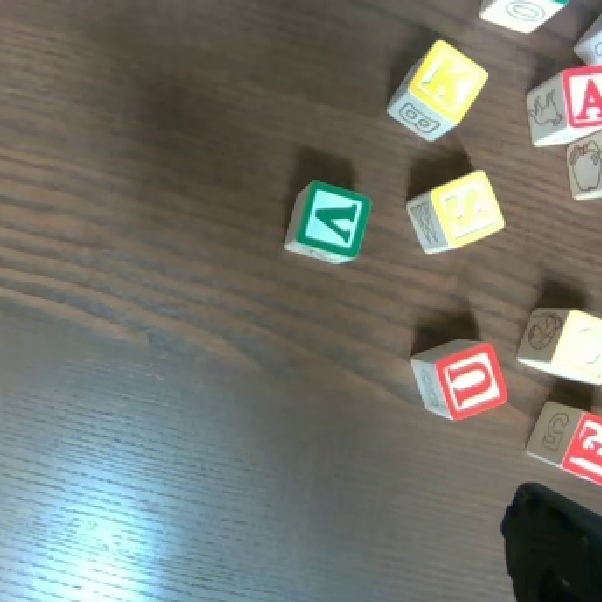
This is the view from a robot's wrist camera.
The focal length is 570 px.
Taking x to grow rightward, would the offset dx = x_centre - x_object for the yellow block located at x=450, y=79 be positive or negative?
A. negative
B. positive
A.
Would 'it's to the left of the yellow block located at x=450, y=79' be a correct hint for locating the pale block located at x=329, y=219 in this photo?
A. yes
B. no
A.
